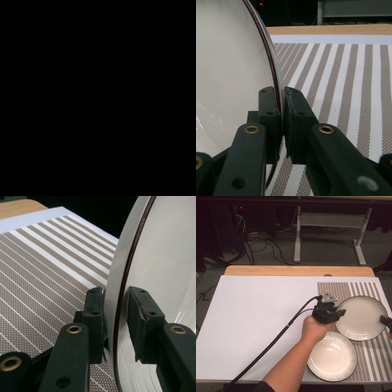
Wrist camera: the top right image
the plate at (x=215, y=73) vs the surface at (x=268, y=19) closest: plate at (x=215, y=73)
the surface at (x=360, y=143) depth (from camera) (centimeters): 20
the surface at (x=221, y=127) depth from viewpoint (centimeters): 16
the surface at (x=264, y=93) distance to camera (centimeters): 10
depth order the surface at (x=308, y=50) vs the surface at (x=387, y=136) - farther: surface at (x=308, y=50)
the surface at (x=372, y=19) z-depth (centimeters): 157
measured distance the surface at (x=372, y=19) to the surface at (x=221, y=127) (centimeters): 171
